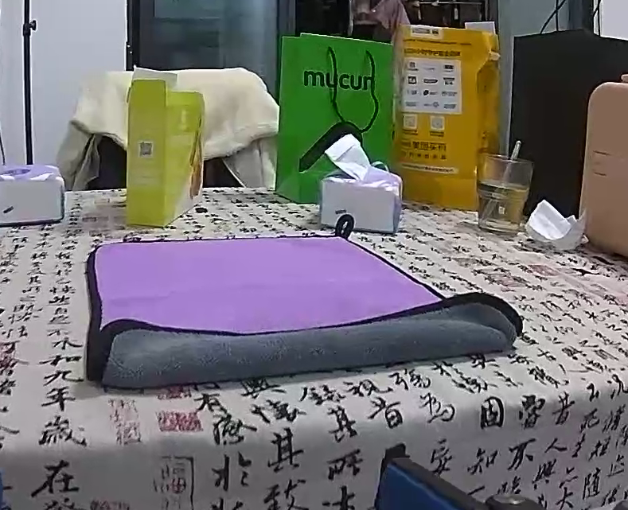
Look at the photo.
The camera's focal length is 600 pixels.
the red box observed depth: not in frame
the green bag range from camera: 92.9 cm
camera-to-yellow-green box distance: 69.1 cm
